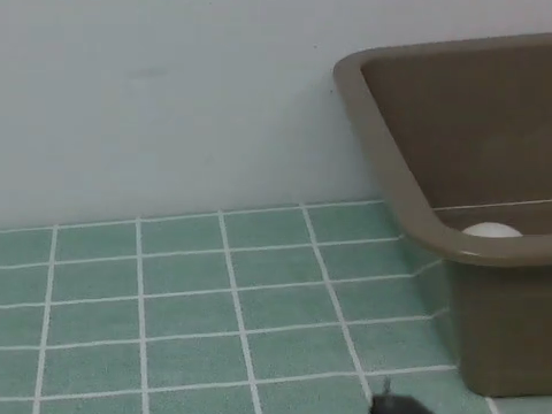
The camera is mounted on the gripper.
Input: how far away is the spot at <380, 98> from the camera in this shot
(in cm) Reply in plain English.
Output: By my estimate, the spot at <380, 98> is 58.1cm from the camera.
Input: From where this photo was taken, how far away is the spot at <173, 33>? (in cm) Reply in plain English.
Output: The estimated depth of the spot at <173, 33> from the camera is 56.6cm.
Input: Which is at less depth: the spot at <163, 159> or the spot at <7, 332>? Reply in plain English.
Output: In this photo, of the spot at <163, 159> and the spot at <7, 332>, the one closer to the camera is the spot at <7, 332>.
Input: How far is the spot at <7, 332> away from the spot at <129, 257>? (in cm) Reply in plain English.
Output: The distance separating the spot at <7, 332> and the spot at <129, 257> is roughly 9.0cm.
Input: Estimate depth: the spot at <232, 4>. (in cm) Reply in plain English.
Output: The scene depth at the spot at <232, 4> is 56.3cm.
